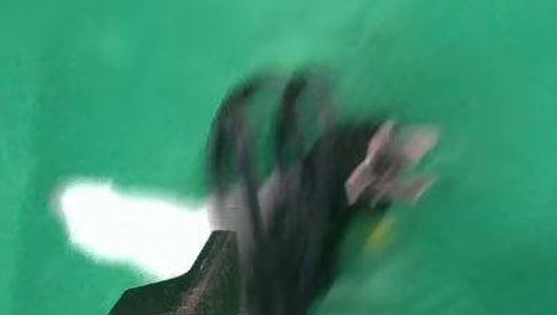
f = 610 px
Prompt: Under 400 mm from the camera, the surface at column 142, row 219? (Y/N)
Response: Y.

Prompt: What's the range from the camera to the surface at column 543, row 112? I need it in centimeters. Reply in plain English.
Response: Along the camera's viewing axis, the surface at column 543, row 112 is 21.5 cm out.

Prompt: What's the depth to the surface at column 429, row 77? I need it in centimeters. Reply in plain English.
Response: From the lens, the surface at column 429, row 77 is about 23.0 cm away.

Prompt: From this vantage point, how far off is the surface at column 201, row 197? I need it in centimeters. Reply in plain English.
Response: The estimated depth of the surface at column 201, row 197 from the camera is 25.2 cm.

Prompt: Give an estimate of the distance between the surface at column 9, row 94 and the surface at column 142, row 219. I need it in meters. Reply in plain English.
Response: As the crow flies, the surface at column 9, row 94 to the surface at column 142, row 219 is 0.083 m.

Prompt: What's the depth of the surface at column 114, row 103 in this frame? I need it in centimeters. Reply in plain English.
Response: The estimated depth of the surface at column 114, row 103 from the camera is 27.0 cm.

